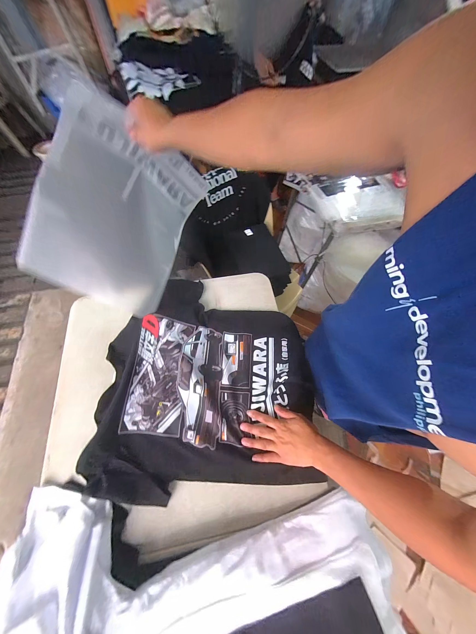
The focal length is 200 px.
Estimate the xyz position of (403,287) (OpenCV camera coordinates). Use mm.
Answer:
(176, -31, 215)

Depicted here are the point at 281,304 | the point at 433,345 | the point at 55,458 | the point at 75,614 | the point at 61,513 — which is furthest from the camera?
the point at 281,304

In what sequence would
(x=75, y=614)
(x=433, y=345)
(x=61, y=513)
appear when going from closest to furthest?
1. (x=433, y=345)
2. (x=75, y=614)
3. (x=61, y=513)

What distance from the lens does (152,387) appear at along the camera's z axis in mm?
489

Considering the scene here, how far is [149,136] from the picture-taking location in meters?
0.399

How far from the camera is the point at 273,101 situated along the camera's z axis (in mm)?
266

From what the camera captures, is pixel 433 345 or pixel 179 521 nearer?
pixel 433 345

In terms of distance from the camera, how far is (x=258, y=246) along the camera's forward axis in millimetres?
926

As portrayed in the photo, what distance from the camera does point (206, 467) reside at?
44.0cm

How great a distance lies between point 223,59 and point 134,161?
1204mm

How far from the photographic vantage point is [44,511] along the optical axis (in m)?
0.403

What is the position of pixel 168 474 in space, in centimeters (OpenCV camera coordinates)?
(-15.0, 33.8, 43.4)

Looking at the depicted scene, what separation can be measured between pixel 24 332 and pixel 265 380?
5.948 ft

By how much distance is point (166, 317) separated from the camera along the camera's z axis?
52.7 centimetres

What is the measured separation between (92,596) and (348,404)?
507mm

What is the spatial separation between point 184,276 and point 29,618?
61.73 inches

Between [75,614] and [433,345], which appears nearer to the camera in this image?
[433,345]

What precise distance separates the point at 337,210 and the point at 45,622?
124.5 centimetres

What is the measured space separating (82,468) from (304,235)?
159.5 centimetres

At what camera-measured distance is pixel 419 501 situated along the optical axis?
27.2cm

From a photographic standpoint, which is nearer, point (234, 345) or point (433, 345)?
point (433, 345)

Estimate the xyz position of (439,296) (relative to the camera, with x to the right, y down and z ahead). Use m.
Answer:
(0.184, -0.018, 0.185)

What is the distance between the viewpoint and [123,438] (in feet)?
1.473
